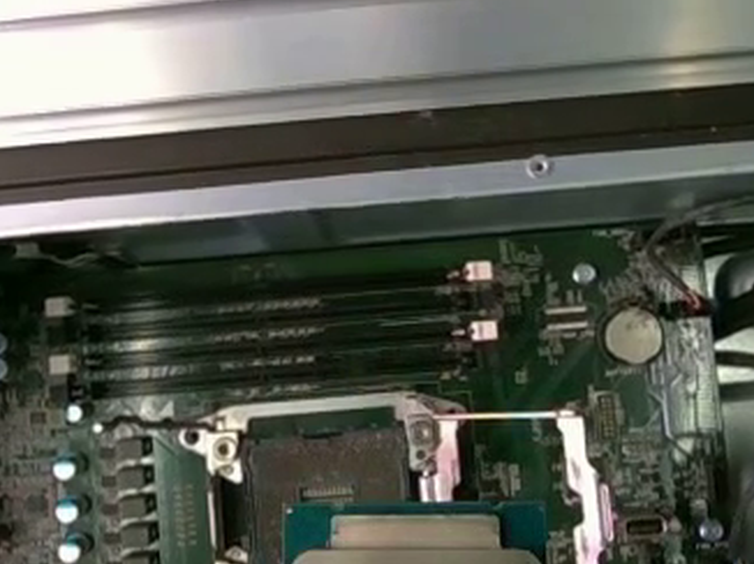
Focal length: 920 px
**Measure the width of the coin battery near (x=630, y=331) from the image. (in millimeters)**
22 millimeters

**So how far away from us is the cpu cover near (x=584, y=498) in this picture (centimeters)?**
32.3 centimeters

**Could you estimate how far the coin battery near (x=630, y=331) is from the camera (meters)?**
0.325 meters

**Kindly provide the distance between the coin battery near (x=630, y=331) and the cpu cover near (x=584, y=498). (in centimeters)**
6.1 centimeters

